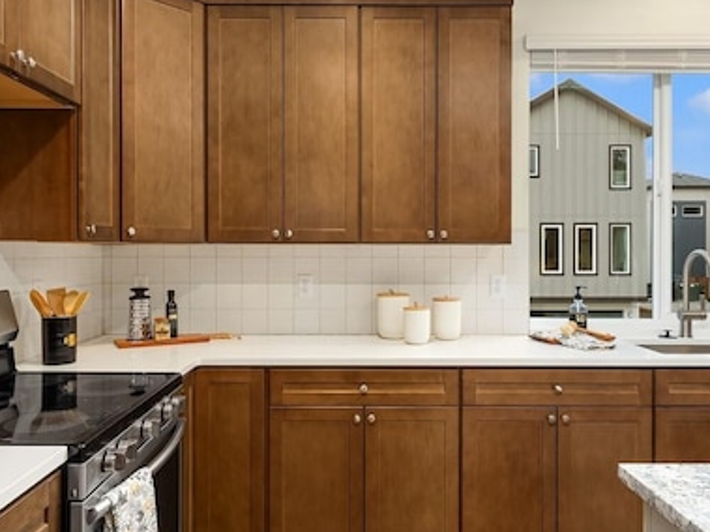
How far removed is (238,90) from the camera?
294cm

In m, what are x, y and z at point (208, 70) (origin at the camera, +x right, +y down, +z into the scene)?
(-0.64, -0.85, 2.93)

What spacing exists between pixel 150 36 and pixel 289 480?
1.88 metres

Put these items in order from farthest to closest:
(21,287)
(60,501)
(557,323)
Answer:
(557,323) → (21,287) → (60,501)

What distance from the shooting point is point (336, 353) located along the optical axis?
2720 millimetres

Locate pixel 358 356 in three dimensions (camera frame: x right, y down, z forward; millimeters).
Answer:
(15, 363, 2656)

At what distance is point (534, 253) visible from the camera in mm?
3397

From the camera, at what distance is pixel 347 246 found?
10.7 ft

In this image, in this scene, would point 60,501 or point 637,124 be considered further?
point 637,124

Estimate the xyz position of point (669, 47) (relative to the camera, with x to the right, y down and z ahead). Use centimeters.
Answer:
(152, -105, 326)

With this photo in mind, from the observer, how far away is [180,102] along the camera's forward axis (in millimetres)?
2833

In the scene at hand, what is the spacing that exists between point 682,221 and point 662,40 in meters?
0.90

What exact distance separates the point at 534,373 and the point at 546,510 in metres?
0.55

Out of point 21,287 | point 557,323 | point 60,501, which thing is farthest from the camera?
point 557,323

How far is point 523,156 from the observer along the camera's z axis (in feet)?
10.8

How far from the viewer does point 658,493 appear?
109 cm

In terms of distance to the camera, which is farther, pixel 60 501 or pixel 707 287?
pixel 707 287

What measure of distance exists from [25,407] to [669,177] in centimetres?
307

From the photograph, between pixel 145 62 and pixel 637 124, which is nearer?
pixel 145 62

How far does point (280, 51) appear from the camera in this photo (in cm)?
294

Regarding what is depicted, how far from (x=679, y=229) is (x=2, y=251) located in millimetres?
3103

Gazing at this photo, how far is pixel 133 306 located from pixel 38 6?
1.31m

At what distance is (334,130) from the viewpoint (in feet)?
9.65
